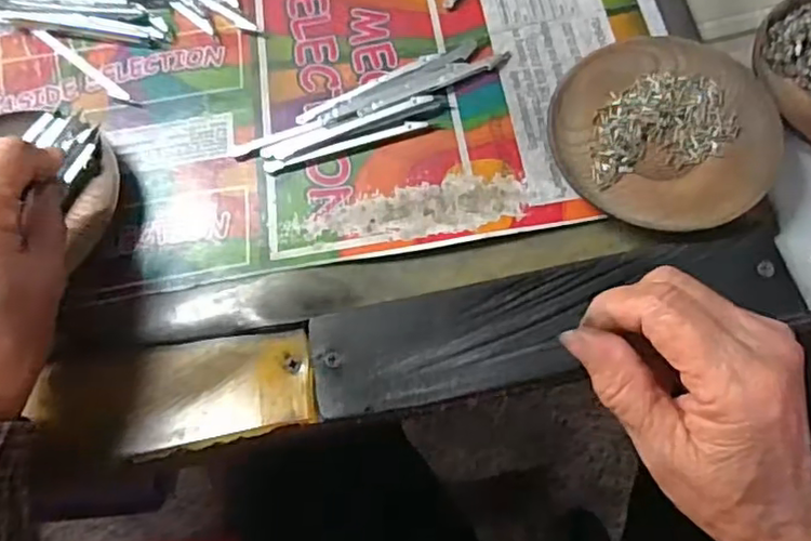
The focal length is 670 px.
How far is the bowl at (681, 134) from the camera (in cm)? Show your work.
Endpoints: (547, 137), (784, 137)
Physical size ~ 12.6 cm
Size in pixels = 784 - 547 = 237 px
Distance from the camera = focal length * physical size / size in pixels = 670 * 12.6 / 237 = 35.6 cm
